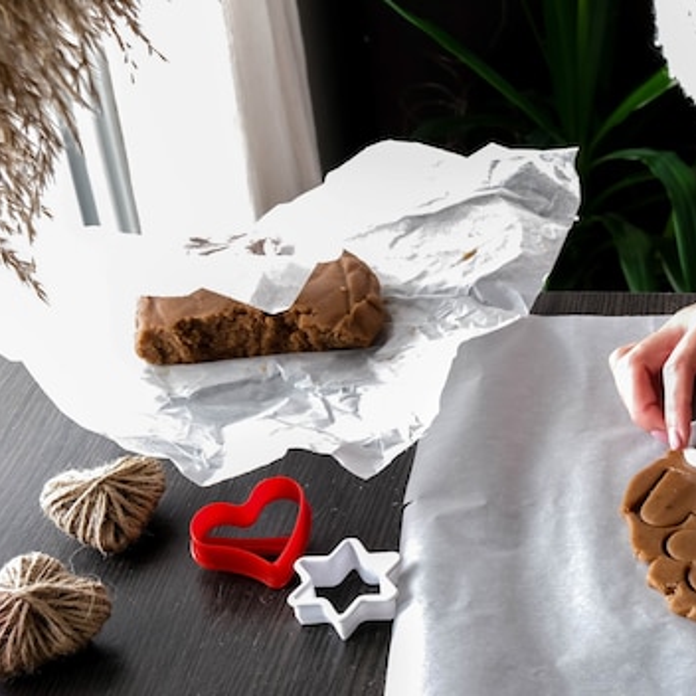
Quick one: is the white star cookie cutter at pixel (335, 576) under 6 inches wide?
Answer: yes
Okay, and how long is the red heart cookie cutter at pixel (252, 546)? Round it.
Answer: about 3 inches
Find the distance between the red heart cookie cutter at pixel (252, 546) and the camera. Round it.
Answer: about 47 inches
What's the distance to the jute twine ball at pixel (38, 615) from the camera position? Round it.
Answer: about 43 inches
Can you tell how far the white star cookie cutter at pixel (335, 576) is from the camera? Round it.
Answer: about 46 inches
